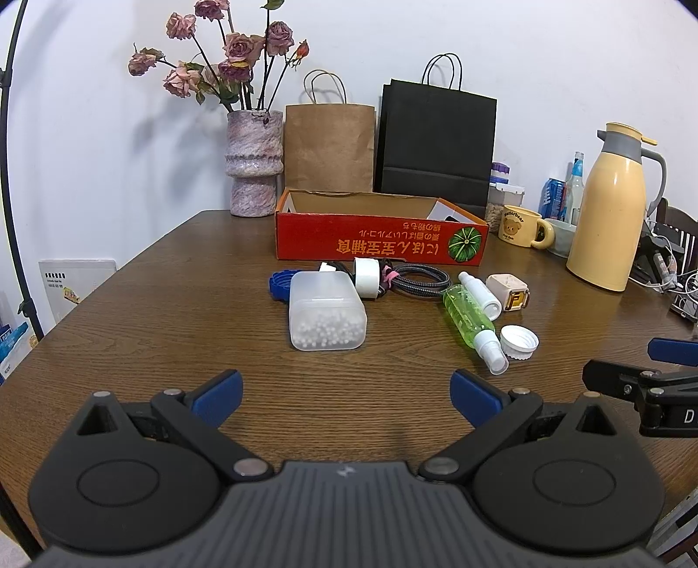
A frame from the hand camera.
**Tell me the distance from the viewpoint to the blue cap at (279,284). Report lengths in metres. Round it.**
Somewhere near 0.36m.

**Point (443,164) from the blue cap at (279,284), distance in metres? Round it.**
0.51m or so.

**Compare the depth of point (303,330) and point (443,164); which is closer to the camera?**
I'd say point (303,330).

**I want to know how far point (299,102) is from the camera. Report lengths in metres. Round it.**
0.70m from the camera.

**depth check: point (428,222) vs point (350,202), which is farther**
Point (350,202) is further.

